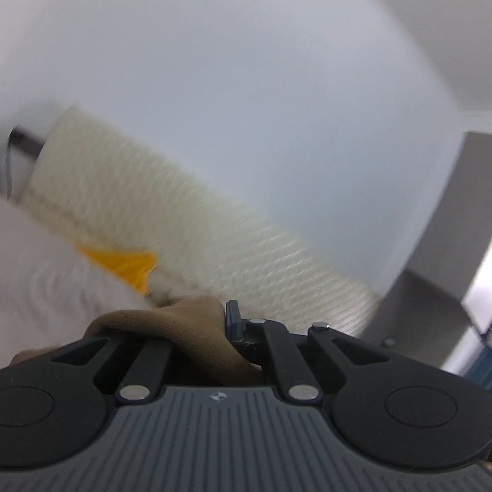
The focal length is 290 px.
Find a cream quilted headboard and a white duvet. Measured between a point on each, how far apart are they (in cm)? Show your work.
Cream quilted headboard: pixel (98, 187), depth ≈ 96.4 cm
White duvet: pixel (0, 287), depth ≈ 57.2 cm
Offset in the image plane ≈ 33.7 cm
Depth offset = 96.4 - 57.2 = 39.2 cm
Total distance = sqrt(offset in the image plane^2 + depth offset^2) = sqrt(33.7^2 + 39.2^2) = 51.7 cm
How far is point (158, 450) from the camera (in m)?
0.044
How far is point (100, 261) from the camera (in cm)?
97.9
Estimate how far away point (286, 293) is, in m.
1.280
